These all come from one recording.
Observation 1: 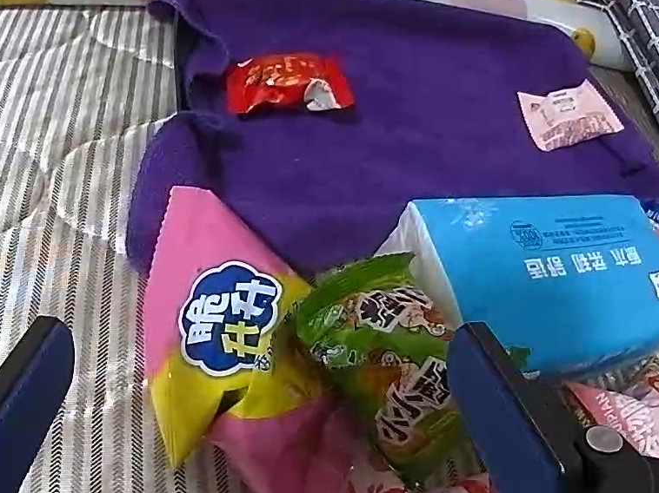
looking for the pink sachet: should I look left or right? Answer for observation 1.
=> Right.
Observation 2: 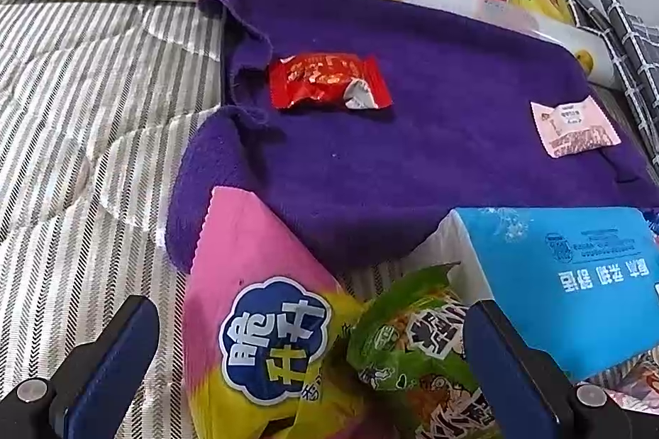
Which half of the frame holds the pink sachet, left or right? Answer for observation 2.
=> Right.
